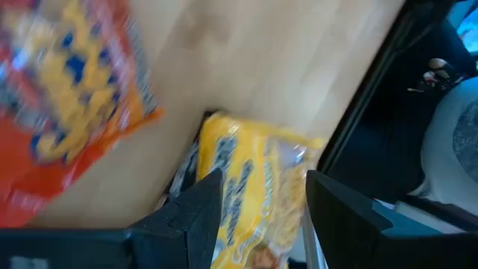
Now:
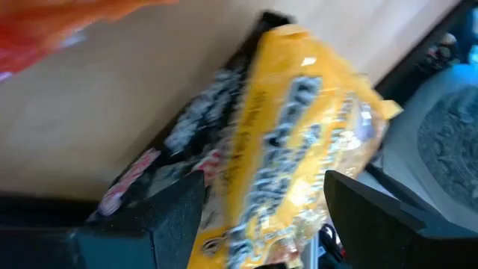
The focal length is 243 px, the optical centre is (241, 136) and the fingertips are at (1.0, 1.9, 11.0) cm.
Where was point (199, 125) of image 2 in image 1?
[185, 176]
